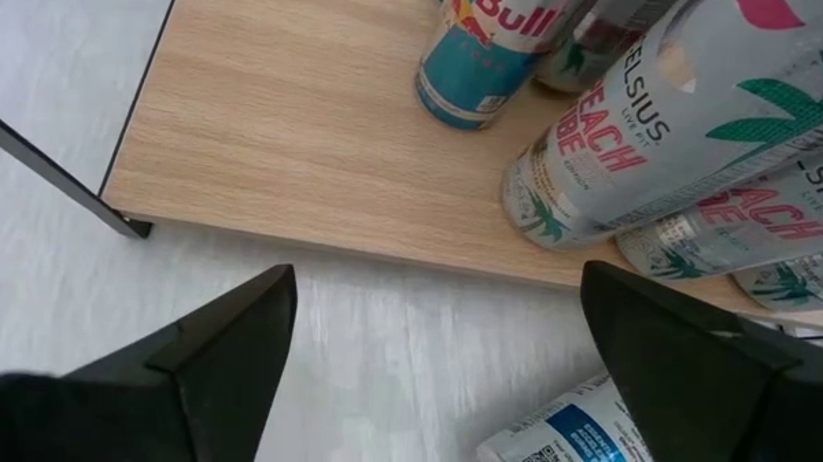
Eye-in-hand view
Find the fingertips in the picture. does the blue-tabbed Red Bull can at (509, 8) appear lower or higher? higher
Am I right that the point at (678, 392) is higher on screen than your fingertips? no
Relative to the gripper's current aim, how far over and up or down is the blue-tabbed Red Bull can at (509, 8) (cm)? 3.0 centimeters to the right, 6.9 centimeters up
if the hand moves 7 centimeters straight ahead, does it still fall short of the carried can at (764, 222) no
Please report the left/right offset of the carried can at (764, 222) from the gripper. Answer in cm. 12.3 centimeters to the right
